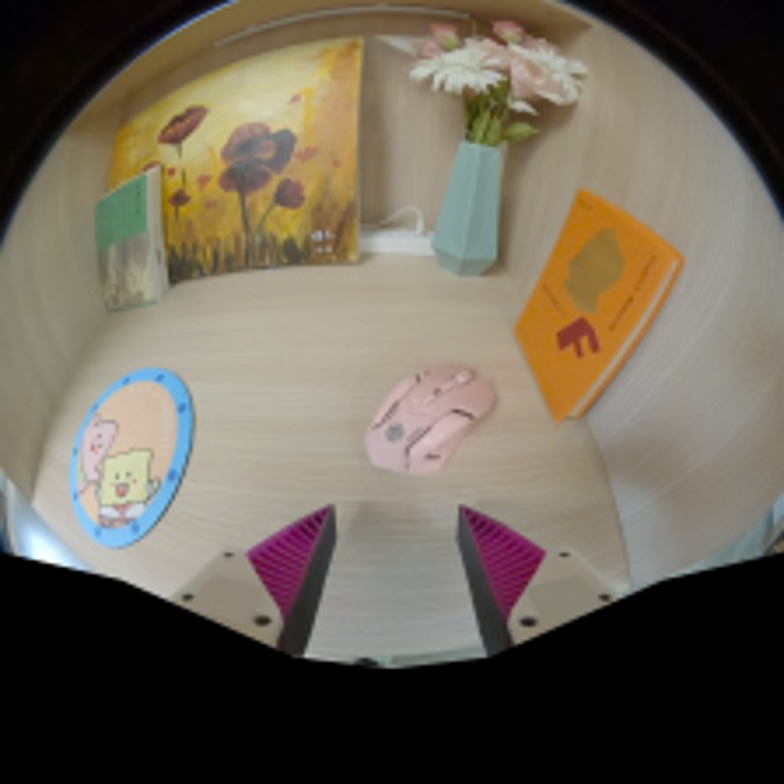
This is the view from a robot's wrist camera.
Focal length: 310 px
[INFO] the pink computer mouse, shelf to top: 4 cm
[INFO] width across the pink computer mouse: 6 cm
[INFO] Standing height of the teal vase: 19 cm
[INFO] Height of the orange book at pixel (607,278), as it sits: 18 cm
